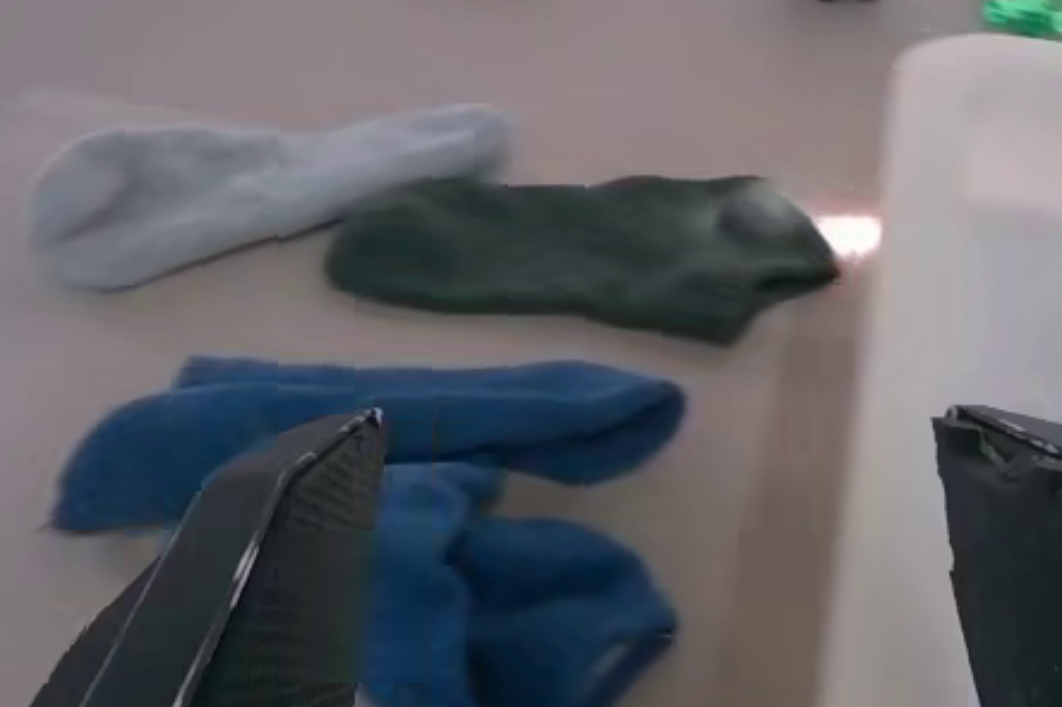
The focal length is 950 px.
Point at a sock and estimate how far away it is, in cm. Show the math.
Position in the image: (130, 204)
Opposite edges: (29, 236), (433, 108)
Span in the image = sqrt((433 - 29)^2 + (236 - 108)^2) = 424 px
Real span ≈ 15.9 cm
Distance from the camera = focal length * real span / span in the image = 950 * 15.9 / 424 = 35.6 cm
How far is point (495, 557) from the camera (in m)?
0.23
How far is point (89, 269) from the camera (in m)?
0.34
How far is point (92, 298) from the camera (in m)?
0.35
